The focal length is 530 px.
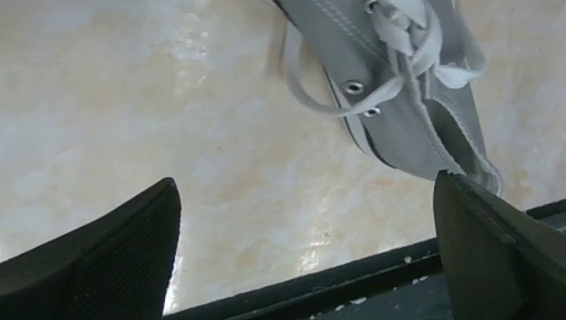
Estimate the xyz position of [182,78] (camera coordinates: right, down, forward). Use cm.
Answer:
(-4.4, -3.6, 23.2)

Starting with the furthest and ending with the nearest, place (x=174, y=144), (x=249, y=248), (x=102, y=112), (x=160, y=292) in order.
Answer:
(x=249, y=248)
(x=174, y=144)
(x=102, y=112)
(x=160, y=292)

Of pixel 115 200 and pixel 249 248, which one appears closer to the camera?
pixel 115 200

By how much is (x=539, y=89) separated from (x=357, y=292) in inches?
8.05

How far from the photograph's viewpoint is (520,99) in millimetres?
376

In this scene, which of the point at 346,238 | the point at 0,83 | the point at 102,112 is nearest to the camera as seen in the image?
the point at 0,83

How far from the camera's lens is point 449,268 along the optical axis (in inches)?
5.41

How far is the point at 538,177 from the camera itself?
453 mm

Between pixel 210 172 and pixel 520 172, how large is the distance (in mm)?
286

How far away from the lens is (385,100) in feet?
0.746

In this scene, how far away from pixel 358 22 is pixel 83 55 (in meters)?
0.107

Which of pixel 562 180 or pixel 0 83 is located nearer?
pixel 0 83

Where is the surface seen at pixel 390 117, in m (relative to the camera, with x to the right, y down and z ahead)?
(0.050, -0.020, 0.241)

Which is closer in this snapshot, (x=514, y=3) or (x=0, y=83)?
(x=0, y=83)

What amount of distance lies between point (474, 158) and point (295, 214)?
4.34 inches

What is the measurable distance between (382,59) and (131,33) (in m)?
0.102

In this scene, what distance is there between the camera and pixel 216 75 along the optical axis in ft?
0.786

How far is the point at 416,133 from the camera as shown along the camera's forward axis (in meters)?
0.245

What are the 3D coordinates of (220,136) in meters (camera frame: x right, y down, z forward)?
(-0.030, -0.012, 0.259)

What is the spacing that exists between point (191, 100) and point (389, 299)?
261 mm

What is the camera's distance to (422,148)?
0.252m

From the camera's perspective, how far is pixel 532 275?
8.6 cm

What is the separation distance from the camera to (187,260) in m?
0.293
